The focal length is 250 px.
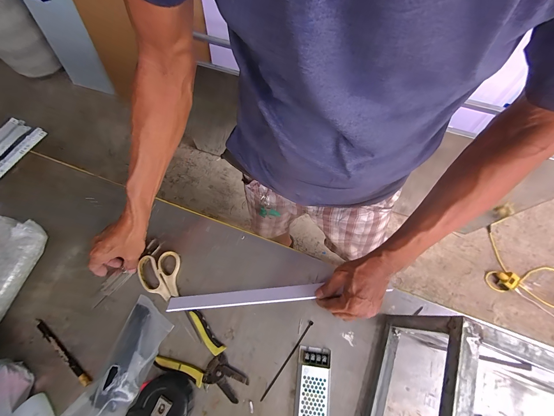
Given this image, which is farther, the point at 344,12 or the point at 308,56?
the point at 308,56

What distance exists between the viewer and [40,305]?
1.509ft

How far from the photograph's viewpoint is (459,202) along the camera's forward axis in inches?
12.66

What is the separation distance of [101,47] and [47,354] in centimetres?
166.3

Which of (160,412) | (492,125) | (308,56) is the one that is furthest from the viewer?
(160,412)

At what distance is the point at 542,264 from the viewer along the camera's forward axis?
1.219 meters

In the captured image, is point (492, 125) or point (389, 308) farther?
point (389, 308)

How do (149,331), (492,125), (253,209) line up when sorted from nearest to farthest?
1. (492,125)
2. (149,331)
3. (253,209)

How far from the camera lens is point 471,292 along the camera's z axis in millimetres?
1198

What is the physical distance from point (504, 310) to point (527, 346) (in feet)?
4.132

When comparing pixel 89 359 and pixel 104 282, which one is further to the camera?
pixel 104 282

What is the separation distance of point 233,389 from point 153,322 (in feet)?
0.576

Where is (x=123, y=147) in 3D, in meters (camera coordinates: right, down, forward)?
(-0.888, -0.348, 1.448)

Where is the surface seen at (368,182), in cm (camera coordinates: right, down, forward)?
(12.4, -3.4, 33.7)

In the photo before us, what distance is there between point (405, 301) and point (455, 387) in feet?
0.751

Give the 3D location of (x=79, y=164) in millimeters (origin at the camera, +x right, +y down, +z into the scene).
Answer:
(-1207, -265, 1531)

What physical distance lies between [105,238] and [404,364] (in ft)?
1.777

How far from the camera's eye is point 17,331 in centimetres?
44.0

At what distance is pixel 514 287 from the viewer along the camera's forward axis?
1159 millimetres

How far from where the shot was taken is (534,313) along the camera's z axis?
1.158m

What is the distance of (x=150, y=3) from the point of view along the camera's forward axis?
0.832ft

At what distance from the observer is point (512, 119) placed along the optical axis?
288mm

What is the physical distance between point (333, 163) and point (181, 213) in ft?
1.187
